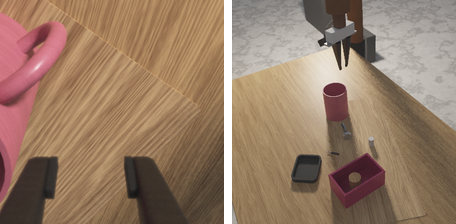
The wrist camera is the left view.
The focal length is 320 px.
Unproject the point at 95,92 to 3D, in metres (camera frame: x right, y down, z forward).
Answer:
(-0.013, -0.016, 0.253)

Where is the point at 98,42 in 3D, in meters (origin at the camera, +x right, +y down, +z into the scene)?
(-0.010, -0.051, 0.231)

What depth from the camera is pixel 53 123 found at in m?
0.266

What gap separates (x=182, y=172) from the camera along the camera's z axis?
306 mm

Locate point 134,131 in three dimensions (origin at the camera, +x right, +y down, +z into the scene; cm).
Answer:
(2.0, 1.6, 27.5)

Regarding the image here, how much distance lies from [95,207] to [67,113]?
117 mm

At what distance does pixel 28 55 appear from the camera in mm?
204

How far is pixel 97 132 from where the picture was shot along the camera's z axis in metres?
0.274

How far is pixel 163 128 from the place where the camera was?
0.905 ft

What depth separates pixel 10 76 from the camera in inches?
5.47

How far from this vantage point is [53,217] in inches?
12.91

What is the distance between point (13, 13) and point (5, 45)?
44 mm

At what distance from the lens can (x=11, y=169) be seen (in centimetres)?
14.3

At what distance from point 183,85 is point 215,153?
8.1 centimetres

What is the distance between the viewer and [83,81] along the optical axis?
24.7 centimetres
